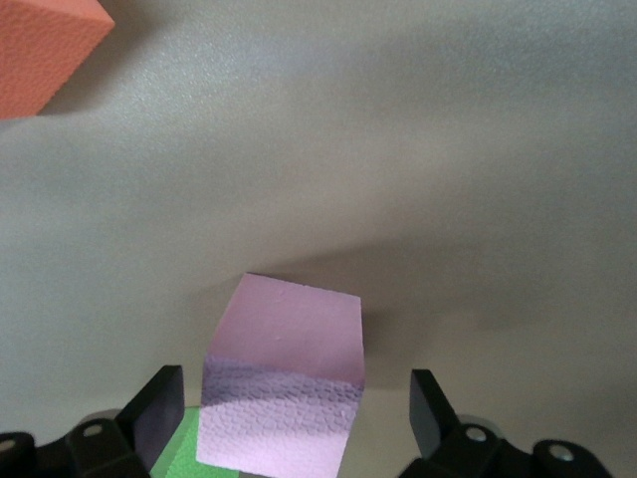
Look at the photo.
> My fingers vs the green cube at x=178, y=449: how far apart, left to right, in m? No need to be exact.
Left: 0.07 m
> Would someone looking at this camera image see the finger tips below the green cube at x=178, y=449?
No
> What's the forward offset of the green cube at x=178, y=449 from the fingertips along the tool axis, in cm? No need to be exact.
About 4 cm
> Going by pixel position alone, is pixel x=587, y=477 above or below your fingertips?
Below
